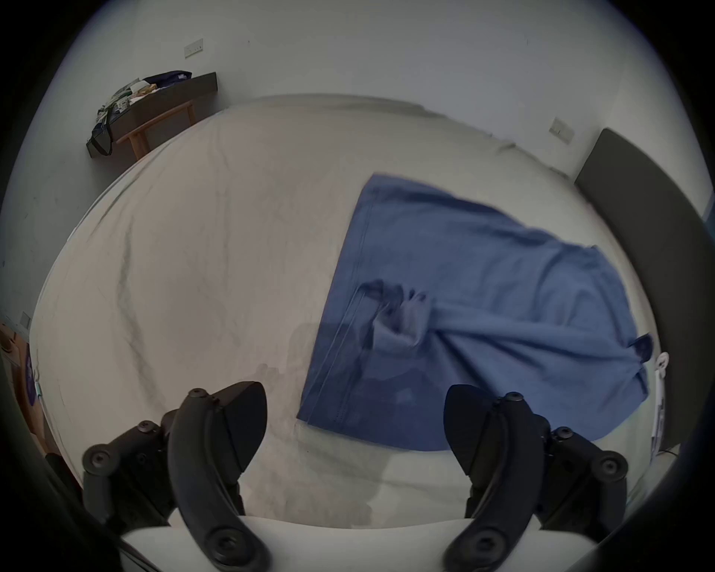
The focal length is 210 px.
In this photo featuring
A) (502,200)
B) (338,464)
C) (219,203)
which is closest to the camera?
(338,464)

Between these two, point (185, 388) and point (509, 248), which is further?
point (509, 248)

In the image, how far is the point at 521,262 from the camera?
0.231 metres

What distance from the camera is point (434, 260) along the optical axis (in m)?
0.212

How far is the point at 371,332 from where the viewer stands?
0.162m

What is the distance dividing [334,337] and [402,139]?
19.46 inches

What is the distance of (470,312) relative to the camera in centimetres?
18.0

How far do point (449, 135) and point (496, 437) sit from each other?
762 millimetres

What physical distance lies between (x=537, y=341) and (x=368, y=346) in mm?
177

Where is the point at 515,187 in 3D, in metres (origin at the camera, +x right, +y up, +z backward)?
(0.379, 0.241, -0.380)

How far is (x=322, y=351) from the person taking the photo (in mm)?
151

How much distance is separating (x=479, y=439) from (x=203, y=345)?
0.193 meters

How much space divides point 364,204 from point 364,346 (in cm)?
17.5

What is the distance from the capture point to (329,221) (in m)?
0.229

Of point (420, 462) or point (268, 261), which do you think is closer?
point (420, 462)

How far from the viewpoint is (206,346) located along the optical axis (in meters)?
0.141

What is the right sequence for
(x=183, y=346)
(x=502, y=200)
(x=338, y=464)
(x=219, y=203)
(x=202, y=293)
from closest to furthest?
(x=338, y=464)
(x=183, y=346)
(x=202, y=293)
(x=219, y=203)
(x=502, y=200)

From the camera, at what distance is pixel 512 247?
24.6 centimetres

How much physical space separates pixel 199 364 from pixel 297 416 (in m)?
0.091

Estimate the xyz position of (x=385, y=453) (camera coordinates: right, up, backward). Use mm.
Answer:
(19, -113, -114)

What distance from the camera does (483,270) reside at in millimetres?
213

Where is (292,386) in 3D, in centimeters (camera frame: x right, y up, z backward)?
(-4.6, -7.0, -13.5)
